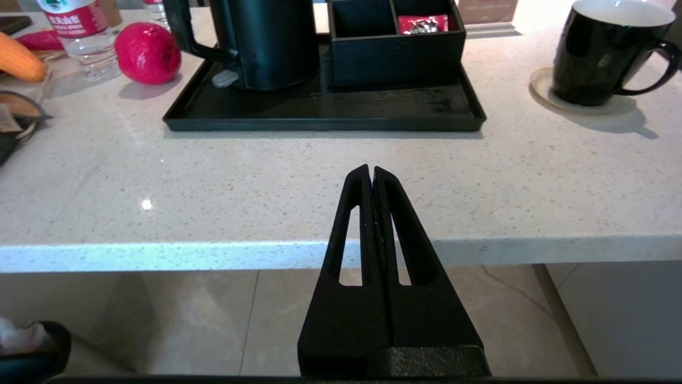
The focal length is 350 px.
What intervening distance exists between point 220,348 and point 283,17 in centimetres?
105.3

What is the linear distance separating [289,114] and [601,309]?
3.283 feet

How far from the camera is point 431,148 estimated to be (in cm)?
35.9

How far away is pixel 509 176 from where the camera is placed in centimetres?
32.4

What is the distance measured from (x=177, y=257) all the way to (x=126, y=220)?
6.1 cm

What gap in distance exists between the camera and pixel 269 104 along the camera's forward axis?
423 millimetres

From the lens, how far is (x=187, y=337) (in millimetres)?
1136

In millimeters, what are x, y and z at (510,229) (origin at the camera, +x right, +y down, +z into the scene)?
(137, 29, 280)

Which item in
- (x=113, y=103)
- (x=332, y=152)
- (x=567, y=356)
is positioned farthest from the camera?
(x=567, y=356)

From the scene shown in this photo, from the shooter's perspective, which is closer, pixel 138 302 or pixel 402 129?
pixel 402 129

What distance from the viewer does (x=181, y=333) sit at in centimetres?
114.4

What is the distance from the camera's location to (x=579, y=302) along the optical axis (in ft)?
3.327

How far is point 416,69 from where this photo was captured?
44.2 cm

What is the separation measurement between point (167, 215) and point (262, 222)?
0.088 meters

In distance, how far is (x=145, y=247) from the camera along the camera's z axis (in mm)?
284

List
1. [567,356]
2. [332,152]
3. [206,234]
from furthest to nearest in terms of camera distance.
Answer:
[567,356], [332,152], [206,234]

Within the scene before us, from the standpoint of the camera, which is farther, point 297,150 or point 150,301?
point 150,301

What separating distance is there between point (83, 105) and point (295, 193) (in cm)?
33.7

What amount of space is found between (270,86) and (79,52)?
0.269 meters

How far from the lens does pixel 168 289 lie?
1.251 meters

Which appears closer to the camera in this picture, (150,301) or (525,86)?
(525,86)

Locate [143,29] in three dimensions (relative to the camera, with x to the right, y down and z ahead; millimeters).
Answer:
(-251, -207, 431)

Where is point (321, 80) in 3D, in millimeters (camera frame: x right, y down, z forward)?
(-28, -151, 462)
